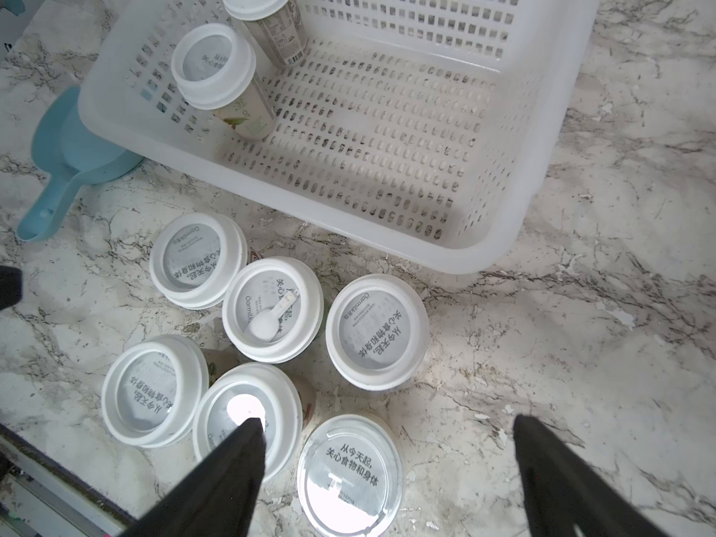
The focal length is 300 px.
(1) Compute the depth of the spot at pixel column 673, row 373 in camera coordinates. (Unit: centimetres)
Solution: 21.8
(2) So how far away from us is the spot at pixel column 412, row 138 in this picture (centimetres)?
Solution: 30.4
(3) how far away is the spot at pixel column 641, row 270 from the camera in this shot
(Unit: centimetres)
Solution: 23.7
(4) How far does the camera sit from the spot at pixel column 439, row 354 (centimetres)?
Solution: 25.8
